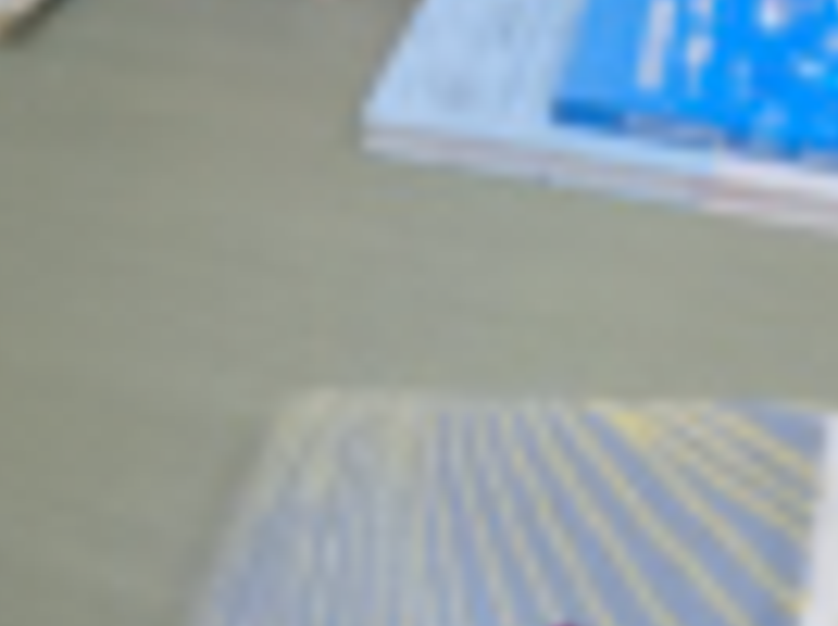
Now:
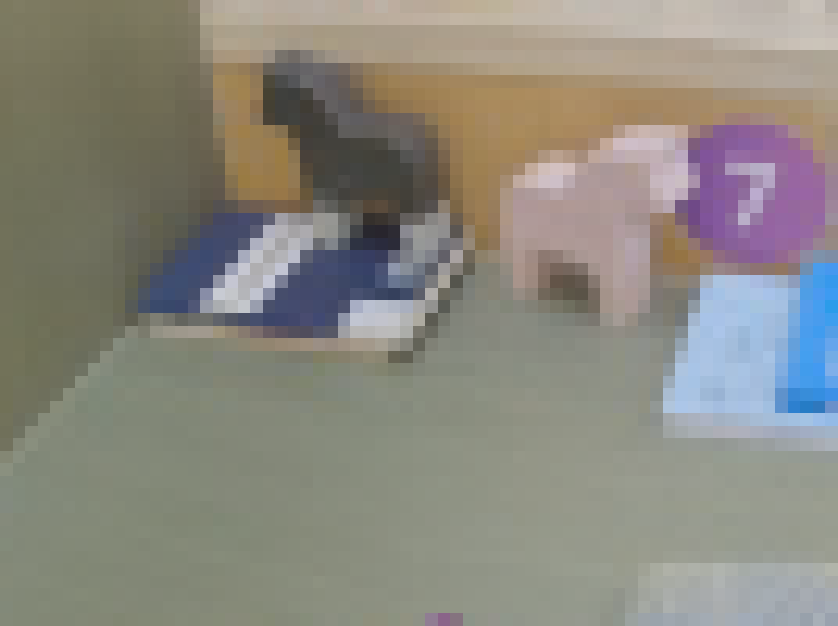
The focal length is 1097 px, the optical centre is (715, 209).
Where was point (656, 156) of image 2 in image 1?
out of view
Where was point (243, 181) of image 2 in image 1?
out of view
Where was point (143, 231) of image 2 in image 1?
out of view
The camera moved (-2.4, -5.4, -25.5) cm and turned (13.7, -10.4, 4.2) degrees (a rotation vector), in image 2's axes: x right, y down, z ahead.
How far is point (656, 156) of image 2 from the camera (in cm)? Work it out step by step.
Match in image 1: out of view, so can't triangulate
Depth by eye ≈ 73.1 cm
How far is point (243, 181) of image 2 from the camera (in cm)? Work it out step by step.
Match in image 1: out of view, so can't triangulate
Depth by eye ≈ 90.0 cm
